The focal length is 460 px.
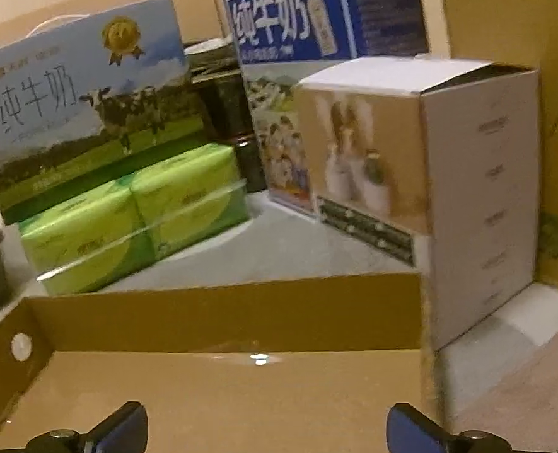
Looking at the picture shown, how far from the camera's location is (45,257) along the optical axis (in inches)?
18.02

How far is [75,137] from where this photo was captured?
50.7 centimetres

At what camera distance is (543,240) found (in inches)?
13.78

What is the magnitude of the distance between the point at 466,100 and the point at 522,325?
0.176m

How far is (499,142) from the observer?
289 mm

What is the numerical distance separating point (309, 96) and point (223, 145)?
256mm

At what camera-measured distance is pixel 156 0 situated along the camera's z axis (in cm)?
50.8

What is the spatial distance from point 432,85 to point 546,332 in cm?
20.1

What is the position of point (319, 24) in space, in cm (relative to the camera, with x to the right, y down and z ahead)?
(3.7, -18.7, 40.5)

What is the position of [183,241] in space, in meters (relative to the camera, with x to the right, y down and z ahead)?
(-0.111, 0.017, 0.547)

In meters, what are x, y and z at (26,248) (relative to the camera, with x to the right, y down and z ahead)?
(-0.264, 0.016, 0.445)

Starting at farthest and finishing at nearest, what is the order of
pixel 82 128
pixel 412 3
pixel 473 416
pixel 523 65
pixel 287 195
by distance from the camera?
pixel 287 195 > pixel 82 128 > pixel 412 3 > pixel 523 65 > pixel 473 416

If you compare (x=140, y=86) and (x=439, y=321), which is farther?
(x=140, y=86)

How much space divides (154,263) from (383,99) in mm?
356

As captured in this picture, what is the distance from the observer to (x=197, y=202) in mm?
543

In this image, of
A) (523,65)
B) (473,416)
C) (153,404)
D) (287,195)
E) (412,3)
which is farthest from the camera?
(287,195)

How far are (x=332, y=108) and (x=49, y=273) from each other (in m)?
0.343

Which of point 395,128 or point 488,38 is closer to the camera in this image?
point 395,128

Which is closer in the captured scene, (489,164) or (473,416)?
(473,416)

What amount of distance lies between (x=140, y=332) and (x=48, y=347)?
10.9 centimetres

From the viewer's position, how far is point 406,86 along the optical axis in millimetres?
258

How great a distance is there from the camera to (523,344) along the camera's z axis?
0.302 meters

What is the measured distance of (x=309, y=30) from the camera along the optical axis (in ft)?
1.373
